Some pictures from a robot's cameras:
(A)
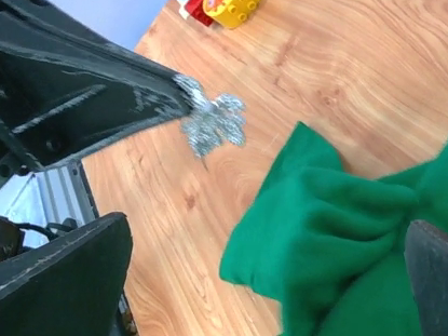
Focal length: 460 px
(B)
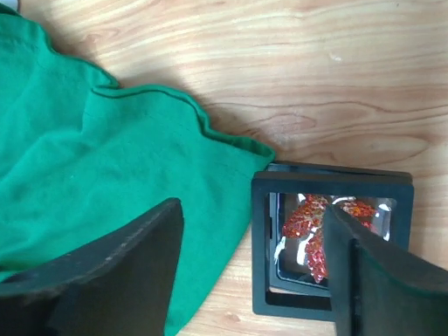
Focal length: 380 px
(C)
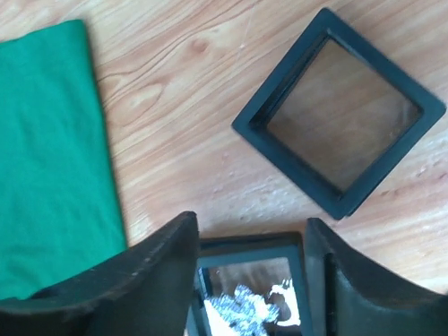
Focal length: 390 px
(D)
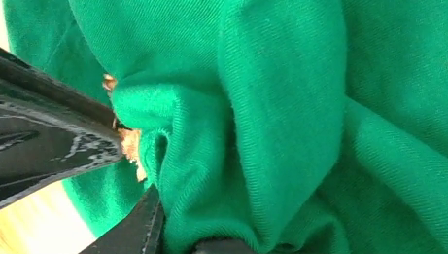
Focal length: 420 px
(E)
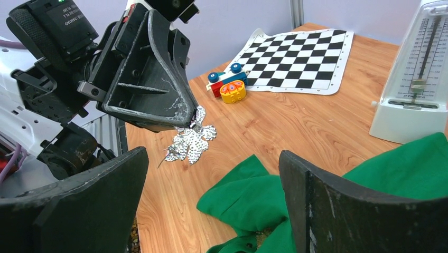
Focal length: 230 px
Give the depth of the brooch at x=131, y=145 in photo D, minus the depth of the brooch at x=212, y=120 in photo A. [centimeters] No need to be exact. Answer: -4 cm.
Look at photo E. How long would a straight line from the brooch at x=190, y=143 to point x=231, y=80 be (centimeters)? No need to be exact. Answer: 46 cm.
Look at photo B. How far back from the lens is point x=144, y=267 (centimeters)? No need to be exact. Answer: 11 cm.
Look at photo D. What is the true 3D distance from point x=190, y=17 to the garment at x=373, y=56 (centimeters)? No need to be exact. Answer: 5 cm.
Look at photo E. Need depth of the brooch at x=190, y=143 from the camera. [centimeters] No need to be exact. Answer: 14 cm.
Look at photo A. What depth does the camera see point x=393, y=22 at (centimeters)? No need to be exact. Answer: 35 cm.
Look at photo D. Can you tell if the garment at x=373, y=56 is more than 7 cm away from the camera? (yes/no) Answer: Yes.
